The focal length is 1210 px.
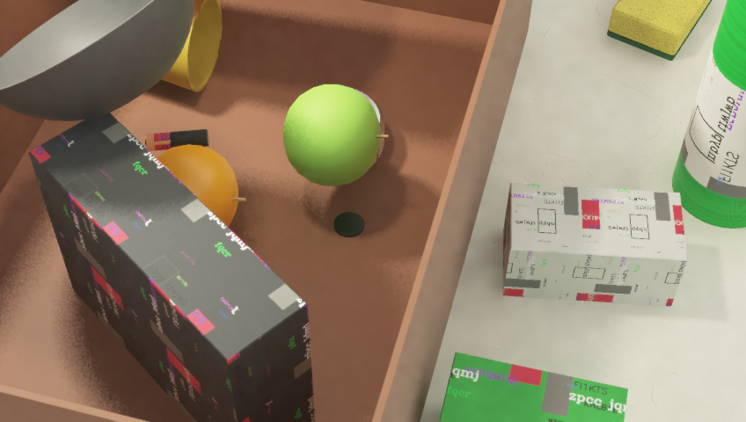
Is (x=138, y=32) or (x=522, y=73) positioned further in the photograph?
(x=522, y=73)

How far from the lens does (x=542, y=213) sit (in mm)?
939

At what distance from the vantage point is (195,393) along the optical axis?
0.83 meters

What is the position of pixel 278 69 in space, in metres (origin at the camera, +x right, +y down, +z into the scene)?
(-0.088, -0.132, 1.121)

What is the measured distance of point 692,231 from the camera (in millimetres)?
1009

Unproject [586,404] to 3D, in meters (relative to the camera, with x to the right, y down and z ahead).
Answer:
(0.145, 0.132, 0.820)

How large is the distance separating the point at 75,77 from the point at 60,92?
0.056ft

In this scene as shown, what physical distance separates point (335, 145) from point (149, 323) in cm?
20.7

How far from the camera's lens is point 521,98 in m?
1.10

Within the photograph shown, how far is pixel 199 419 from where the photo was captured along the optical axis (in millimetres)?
868

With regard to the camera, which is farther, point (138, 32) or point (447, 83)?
point (447, 83)

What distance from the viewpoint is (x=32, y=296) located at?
95.9cm

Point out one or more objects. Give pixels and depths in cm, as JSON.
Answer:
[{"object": "box", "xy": [593, 244], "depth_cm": 92.0}, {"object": "coin", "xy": [348, 224], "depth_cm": 100.4}]

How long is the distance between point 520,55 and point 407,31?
0.11 m

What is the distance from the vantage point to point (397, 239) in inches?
39.27

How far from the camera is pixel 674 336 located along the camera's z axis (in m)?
0.94

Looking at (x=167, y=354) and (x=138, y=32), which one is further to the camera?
(x=167, y=354)

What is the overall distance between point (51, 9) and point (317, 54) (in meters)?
0.24
